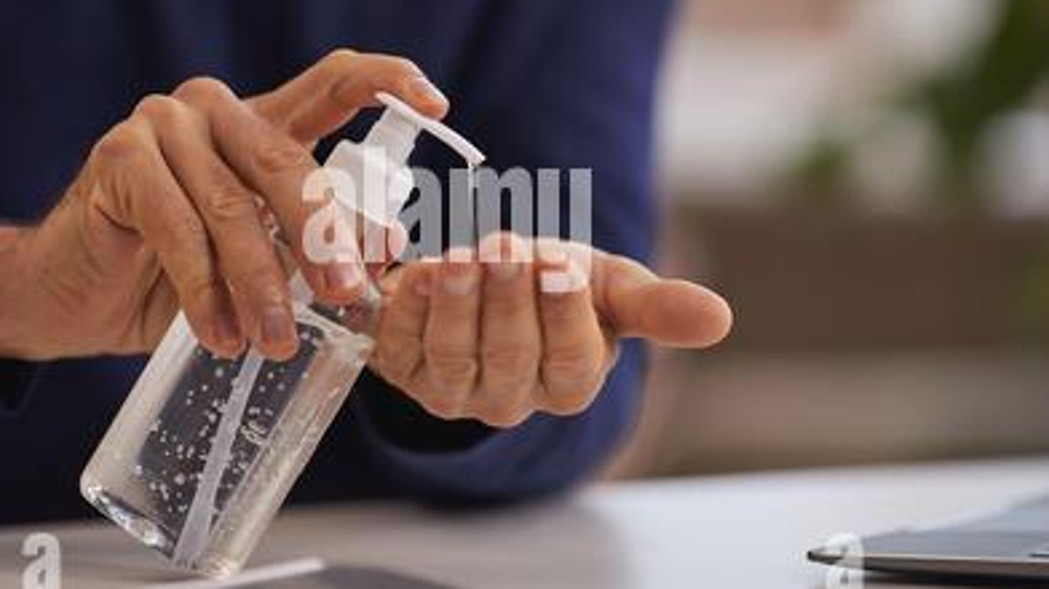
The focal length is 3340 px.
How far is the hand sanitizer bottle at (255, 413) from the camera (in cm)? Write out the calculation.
Endpoints: (410, 108), (146, 547)
True size ≈ 16.0 cm
Size in the image = √((410 − 146)² + (547 − 108)²) = 512 px
Distance = focal length × true size ÷ size in the image = 3340 × 16.0 ÷ 512 = 104.4 cm
